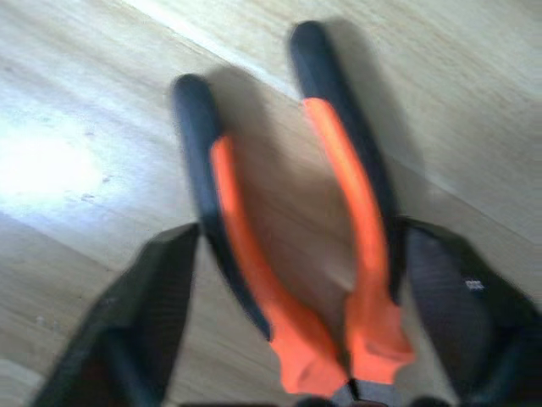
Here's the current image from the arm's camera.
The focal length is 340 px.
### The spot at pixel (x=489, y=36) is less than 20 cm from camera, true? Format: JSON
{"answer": true}

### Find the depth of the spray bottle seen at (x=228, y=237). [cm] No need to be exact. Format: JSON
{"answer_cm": null}

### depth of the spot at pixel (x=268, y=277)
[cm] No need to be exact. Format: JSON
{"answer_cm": 10}

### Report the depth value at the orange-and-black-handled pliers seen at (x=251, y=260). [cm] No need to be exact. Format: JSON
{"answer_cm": 10}

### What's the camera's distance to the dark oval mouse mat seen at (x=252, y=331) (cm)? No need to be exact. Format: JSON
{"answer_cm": null}

